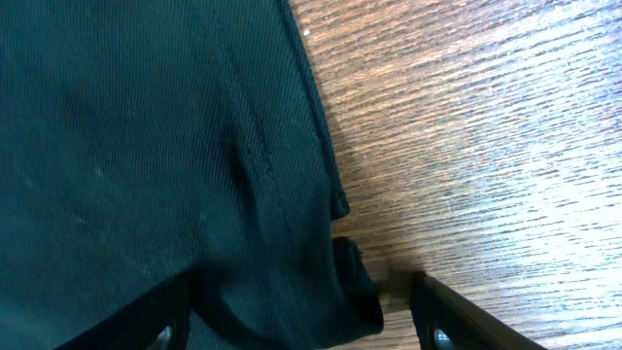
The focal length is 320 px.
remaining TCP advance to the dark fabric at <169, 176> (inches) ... 0.4
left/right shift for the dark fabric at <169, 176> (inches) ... left by 1.6
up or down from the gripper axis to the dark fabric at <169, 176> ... up
